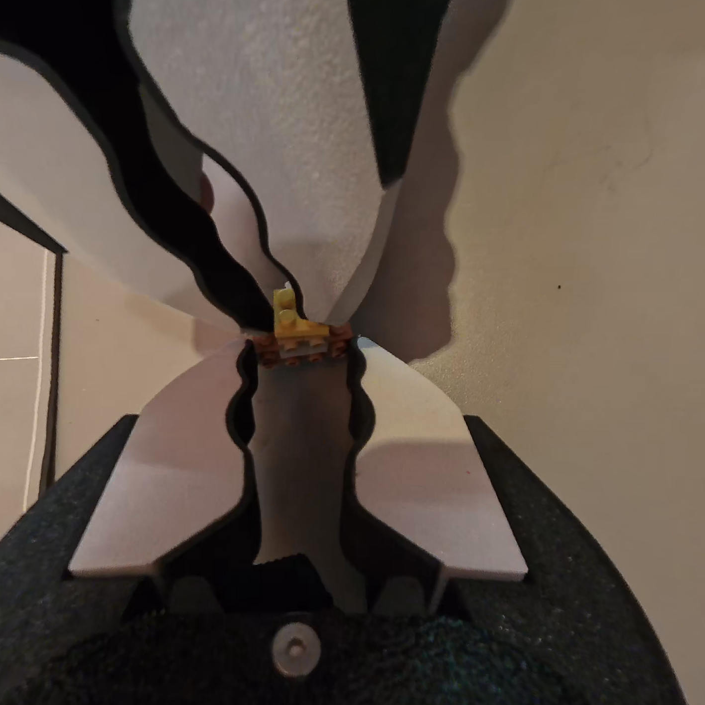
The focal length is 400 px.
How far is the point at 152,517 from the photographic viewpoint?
0.063 metres

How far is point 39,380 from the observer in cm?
15.4

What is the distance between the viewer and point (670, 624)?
128mm

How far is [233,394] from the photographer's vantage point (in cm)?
9.5

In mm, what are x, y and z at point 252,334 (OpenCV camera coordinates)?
(-31, -5, 114)

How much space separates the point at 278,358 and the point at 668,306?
12.4 cm

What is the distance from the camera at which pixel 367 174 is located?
6.5cm

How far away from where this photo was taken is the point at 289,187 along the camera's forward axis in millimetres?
67

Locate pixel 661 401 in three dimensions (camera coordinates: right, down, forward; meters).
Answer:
(0.092, 0.016, 0.138)

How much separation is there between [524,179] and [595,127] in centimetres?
2.7

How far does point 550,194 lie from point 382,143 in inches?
4.34

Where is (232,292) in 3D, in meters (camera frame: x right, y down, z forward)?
(-0.032, -0.015, 0.100)

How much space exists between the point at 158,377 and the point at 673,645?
0.190 metres

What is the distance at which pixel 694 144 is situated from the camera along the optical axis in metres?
0.149

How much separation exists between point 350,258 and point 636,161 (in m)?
0.122

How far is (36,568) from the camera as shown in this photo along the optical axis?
0.053 meters

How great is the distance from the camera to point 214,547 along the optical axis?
0.063 metres

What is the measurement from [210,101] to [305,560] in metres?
0.137
